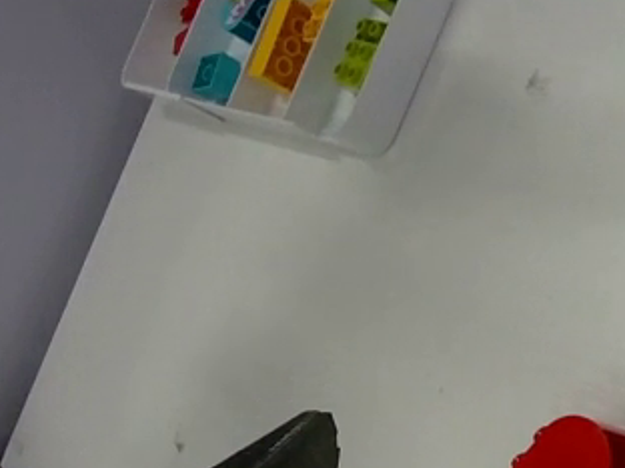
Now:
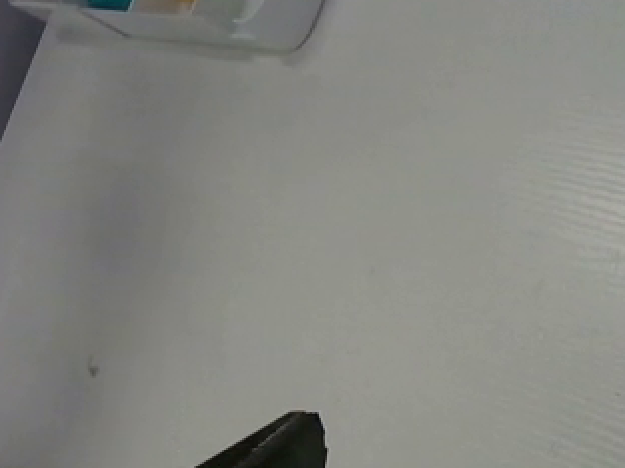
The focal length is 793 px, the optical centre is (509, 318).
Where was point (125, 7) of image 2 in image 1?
[225, 98]
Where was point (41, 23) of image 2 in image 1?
[148, 100]
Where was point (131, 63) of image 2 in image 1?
[228, 147]
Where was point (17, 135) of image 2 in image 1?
[122, 203]
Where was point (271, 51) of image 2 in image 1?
[357, 152]
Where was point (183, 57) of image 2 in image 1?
[276, 147]
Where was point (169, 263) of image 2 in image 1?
[254, 350]
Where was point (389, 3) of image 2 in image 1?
[471, 119]
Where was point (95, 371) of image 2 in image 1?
[182, 445]
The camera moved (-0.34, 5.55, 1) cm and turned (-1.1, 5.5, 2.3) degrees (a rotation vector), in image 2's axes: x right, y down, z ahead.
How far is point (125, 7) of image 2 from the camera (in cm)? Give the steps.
Match in image 1: (225, 98)
Lens distortion: small
Without the rotation = (225, 98) rotated by (1.1, -5.5, -2.3) degrees = (124, 86)
Disparity in y = 86 - 7 = 79 px
Pixels from centre = 86 - 318 = -232 px
Depth = (focal length * move down - pixels from centre * move ahead) / disparity = (793 * 5.55 - (-232) * 1) / 79 = (4401.15 - (-232)) / 79 = 4633.15 / 79 = 58.6 cm
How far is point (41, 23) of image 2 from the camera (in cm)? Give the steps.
Match in image 1: (148, 100)
Lens distortion: too large to triangulate
Depth by eye ≈ 72.6 cm
